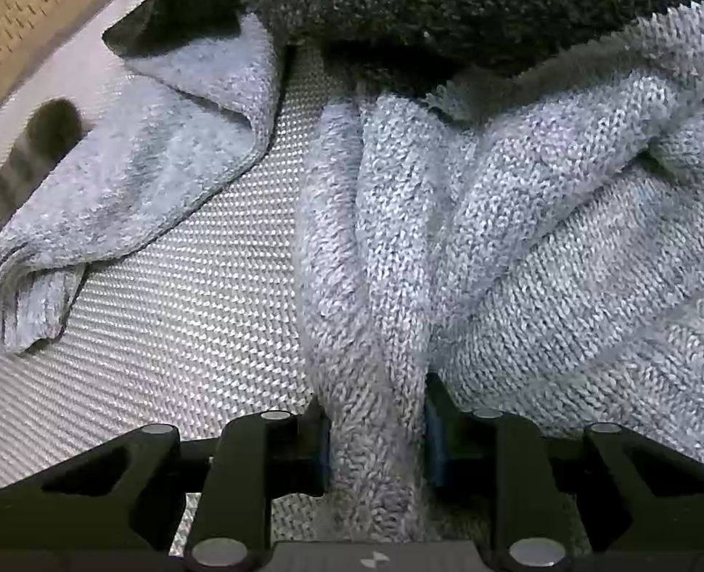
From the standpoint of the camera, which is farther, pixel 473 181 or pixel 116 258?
pixel 116 258

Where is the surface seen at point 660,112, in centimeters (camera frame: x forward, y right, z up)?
(13.8, 9.2, 5.1)

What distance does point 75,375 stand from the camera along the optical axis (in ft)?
0.85

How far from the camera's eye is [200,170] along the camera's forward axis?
0.28m

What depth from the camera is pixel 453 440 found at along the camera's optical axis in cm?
11.0

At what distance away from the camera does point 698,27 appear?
0.12 m

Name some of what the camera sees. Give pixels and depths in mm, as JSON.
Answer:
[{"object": "light grey knitted sweater", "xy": [644, 242], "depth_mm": 162}, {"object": "pale woven bed cover", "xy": [172, 329], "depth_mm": 246}]

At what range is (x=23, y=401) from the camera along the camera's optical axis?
0.881 feet

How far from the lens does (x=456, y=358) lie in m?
0.17

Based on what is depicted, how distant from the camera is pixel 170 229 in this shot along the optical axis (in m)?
0.28

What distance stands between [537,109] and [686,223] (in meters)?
0.06

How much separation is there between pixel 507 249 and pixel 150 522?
12.4 centimetres

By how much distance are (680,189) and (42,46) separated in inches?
22.10

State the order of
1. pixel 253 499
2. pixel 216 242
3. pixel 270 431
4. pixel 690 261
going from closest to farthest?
pixel 253 499 < pixel 270 431 < pixel 690 261 < pixel 216 242

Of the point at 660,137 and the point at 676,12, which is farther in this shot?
the point at 660,137

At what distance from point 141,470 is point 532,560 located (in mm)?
64

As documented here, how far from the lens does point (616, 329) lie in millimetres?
155

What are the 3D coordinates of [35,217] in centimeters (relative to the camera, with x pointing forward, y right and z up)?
(26.2, -17.4, 3.6)
